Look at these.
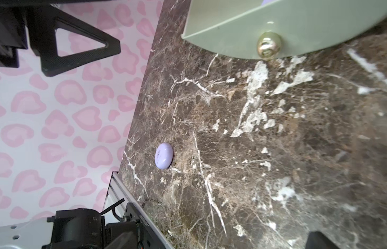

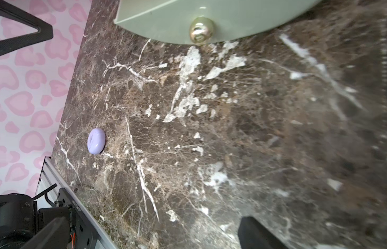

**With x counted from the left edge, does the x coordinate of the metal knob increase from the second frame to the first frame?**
Yes.

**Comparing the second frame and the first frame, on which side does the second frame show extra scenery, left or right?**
Right.

